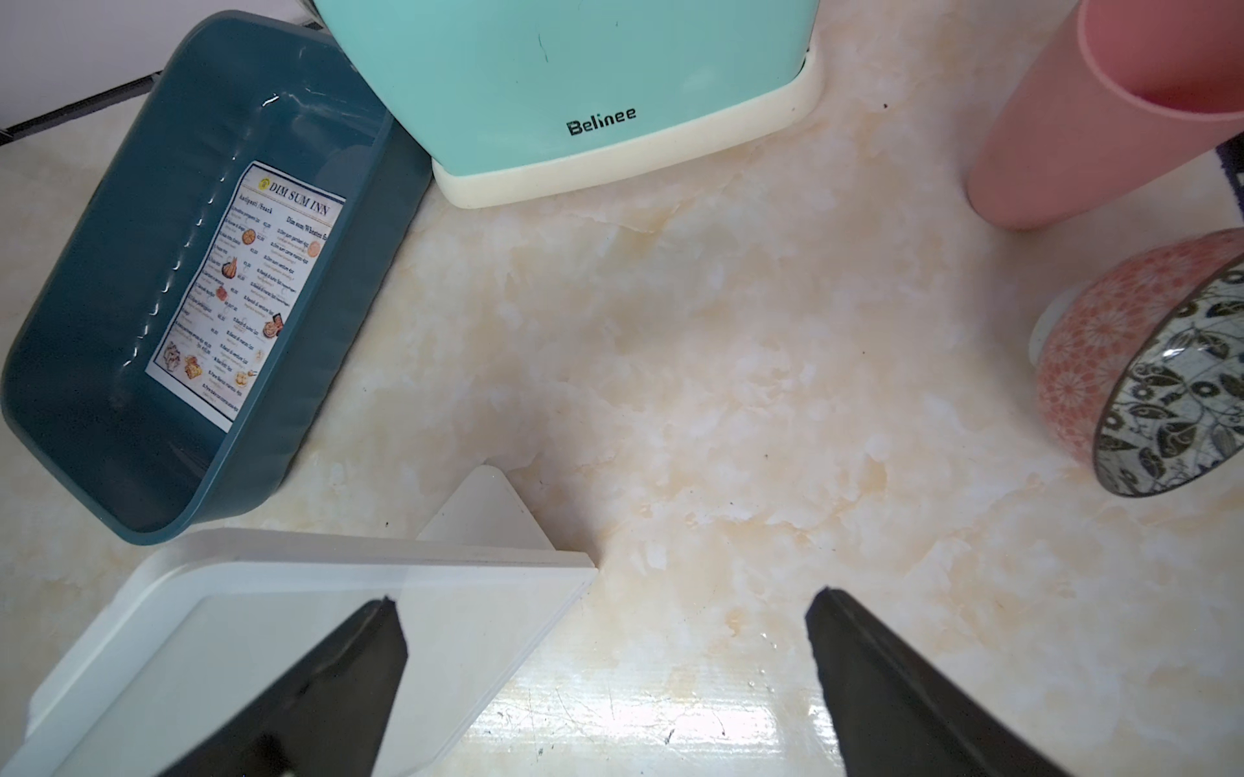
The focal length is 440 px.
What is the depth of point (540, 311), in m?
0.328
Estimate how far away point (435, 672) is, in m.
0.205
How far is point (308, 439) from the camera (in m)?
0.356
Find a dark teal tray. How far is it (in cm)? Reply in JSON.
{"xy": [140, 457], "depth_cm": 36.6}
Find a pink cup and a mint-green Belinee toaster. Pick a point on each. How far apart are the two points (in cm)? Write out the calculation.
Pink cup: at (1069, 125), depth ≈ 19.0 cm
Mint-green Belinee toaster: at (546, 95), depth ≈ 25.5 cm
Gap in the image plane ≈ 24.3 cm
Depth gap = 25.5 − 19.0 = 6.5 cm
Distance = √(gap in the image plane² + depth gap²) = √(24.3² + 6.5²) = 25.2 cm
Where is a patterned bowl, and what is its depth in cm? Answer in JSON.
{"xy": [1121, 403], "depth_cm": 17.3}
